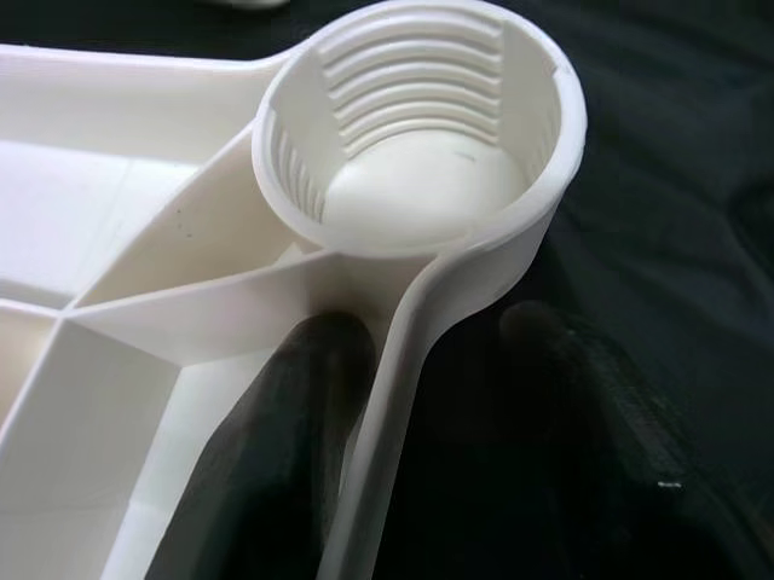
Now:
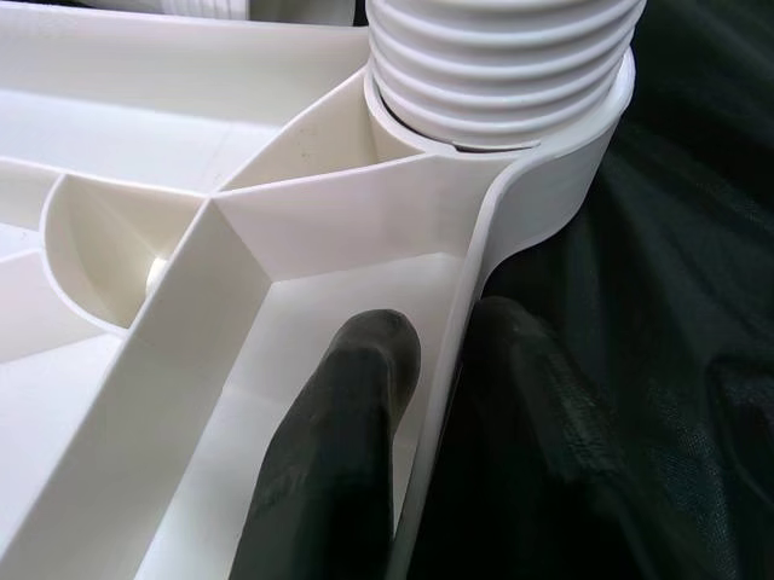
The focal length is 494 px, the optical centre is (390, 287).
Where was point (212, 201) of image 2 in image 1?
moved
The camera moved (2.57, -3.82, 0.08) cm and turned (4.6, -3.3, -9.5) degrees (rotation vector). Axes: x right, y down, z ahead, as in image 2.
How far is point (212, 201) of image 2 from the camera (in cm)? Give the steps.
In image 1: it moved, so can't triangulate
Estimated depth ≈ 11.3 cm
